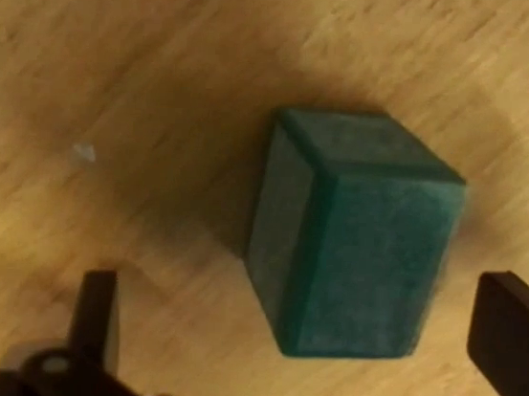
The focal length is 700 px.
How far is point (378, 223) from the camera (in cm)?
12.6
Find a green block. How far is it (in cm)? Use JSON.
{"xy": [375, 266], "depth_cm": 13.0}
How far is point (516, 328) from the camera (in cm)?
14.5
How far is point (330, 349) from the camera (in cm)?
13.8
